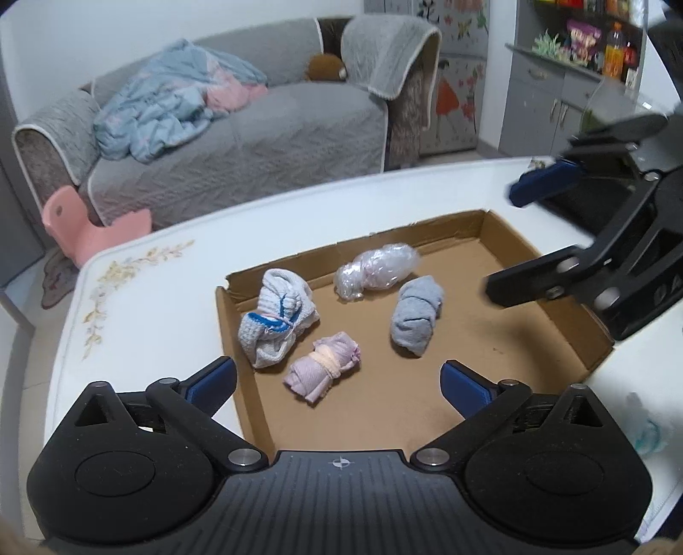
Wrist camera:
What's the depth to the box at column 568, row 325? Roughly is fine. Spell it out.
two hundred seventy-eight millimetres

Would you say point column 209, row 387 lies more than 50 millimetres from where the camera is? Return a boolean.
true

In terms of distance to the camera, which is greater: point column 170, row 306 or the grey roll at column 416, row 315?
point column 170, row 306

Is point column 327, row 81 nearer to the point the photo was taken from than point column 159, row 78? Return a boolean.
false

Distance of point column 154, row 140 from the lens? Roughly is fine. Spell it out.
eight hundred fifty-two millimetres

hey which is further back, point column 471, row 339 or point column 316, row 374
point column 471, row 339

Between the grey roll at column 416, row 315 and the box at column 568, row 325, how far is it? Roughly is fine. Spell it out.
one hundred seventy-seven millimetres

